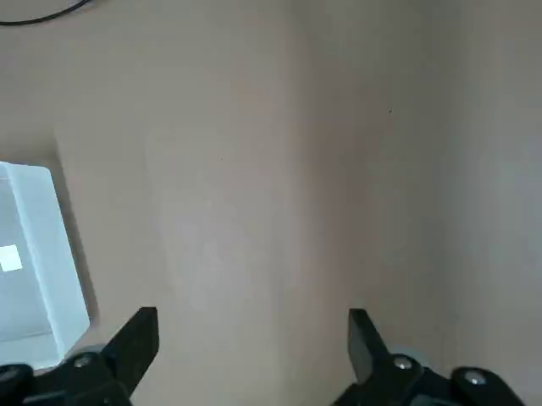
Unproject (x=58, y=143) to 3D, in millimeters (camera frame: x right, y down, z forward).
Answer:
(-371, -112, 564)

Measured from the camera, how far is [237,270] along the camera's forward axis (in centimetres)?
59.7

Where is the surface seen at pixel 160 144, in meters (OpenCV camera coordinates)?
(-0.193, -0.110, 0.565)

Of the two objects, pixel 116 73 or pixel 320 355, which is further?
pixel 320 355

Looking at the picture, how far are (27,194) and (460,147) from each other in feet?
2.322

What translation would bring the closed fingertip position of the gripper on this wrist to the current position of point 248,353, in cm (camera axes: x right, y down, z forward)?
(-3.7, 22.7, 46.3)

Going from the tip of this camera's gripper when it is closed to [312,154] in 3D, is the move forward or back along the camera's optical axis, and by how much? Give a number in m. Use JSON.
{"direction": "forward", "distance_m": 0.412}

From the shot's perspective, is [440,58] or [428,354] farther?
[428,354]

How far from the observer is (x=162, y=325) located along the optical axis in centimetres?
61.1

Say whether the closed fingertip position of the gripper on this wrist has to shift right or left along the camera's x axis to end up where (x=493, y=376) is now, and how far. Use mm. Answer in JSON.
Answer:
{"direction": "right", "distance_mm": 69}

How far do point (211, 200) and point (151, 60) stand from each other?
255 millimetres

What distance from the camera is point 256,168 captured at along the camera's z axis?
57.1 centimetres

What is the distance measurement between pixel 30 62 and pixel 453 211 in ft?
2.526

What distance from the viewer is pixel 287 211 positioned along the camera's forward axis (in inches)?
22.91

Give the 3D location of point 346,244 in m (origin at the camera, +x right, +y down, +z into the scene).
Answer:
(0.133, 0.067, 0.590)

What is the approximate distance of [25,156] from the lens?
1.858ft

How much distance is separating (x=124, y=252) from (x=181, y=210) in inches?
5.17

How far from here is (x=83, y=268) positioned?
59.5 centimetres

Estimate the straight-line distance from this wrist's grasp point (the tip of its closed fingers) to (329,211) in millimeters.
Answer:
442

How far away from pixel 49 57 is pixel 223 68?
0.292 m

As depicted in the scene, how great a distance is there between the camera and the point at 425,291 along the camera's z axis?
60.3 centimetres

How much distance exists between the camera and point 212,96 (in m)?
0.554

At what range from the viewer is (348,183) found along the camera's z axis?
1.887 feet

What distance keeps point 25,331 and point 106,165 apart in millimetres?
350

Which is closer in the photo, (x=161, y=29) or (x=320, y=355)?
(x=161, y=29)
